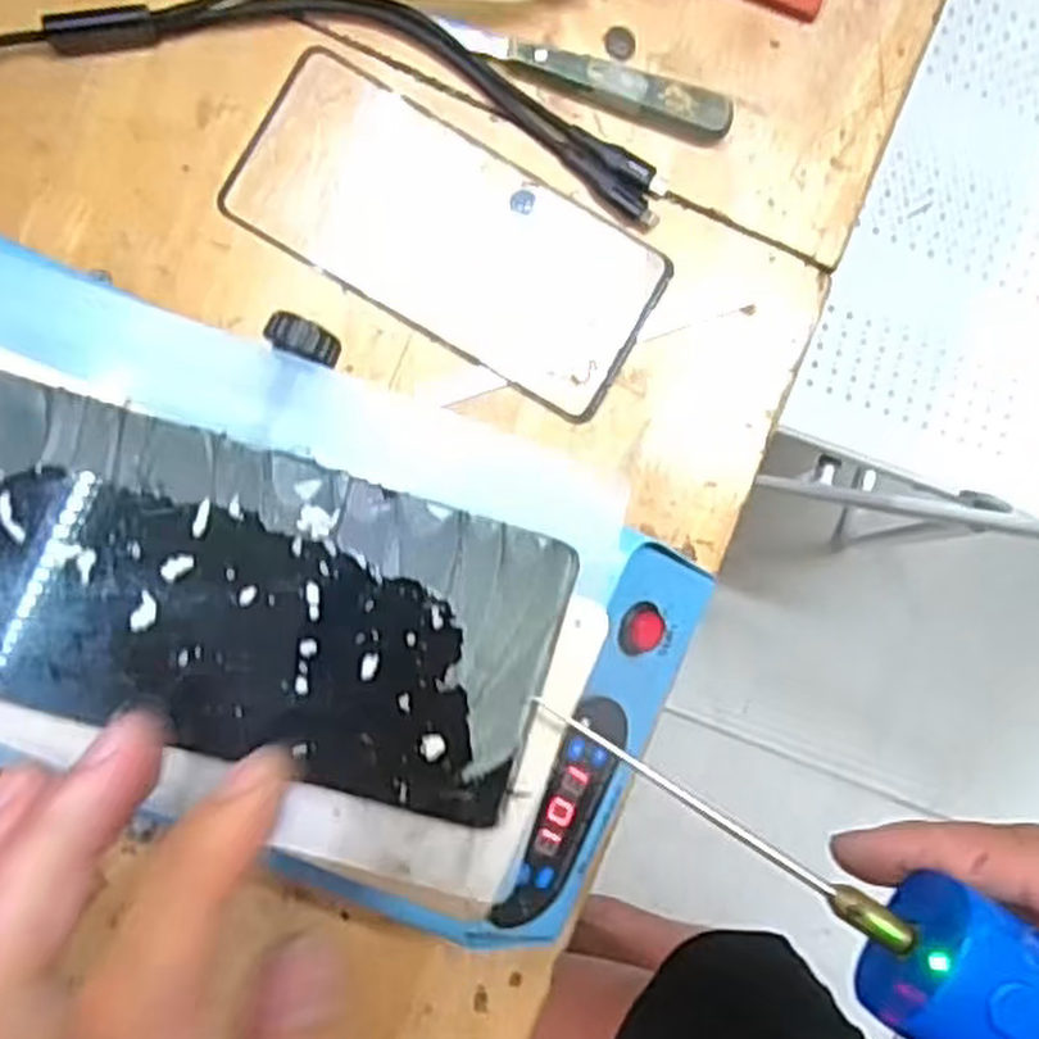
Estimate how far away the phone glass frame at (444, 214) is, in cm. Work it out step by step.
Edges: (261, 123), (632, 347)
Physical span across the line of sight ≈ 15.8 cm
Span in the image = √((632 - 261)² + (347 - 123)²) = 433 px
Focal length ≈ 990 px
Depth = focal length · physical span / span in the image = 990 · 15.8 / 433 = 36.1 cm
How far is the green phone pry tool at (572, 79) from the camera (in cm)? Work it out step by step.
Edges: (440, 24), (733, 116)
Physical span across the line of sight ≈ 11.1 cm
Span in the image = √((733 - 440)² + (116 - 24)²) = 307 px
Depth = focal length · physical span / span in the image = 990 · 11.1 / 307 = 35.8 cm
